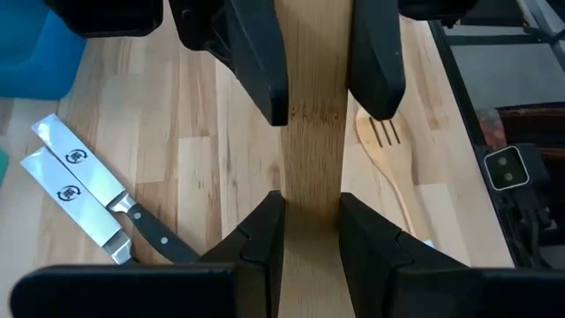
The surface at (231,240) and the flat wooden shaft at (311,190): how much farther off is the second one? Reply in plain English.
The depth of the flat wooden shaft at (311,190) exceeds that of the surface at (231,240) by 2.7 cm.
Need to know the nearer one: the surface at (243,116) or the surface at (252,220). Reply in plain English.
In this photo, of the surface at (243,116) and the surface at (252,220), the one closer to the camera is the surface at (252,220).
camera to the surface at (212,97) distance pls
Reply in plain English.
The surface at (212,97) sits 34.5 cm from the camera.
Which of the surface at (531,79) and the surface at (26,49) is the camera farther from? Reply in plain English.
Comparing the surface at (26,49) and the surface at (531,79), the more distant object is the surface at (531,79).
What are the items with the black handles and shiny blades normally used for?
They are normally used for cutting and slicing food.
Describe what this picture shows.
Black gripper fingers surround a flat piece of wood above a wooden tabletop, with two knives on the left, a wooden fork on the right and a blue container in the top left corner.
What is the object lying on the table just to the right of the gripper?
A wooden fork
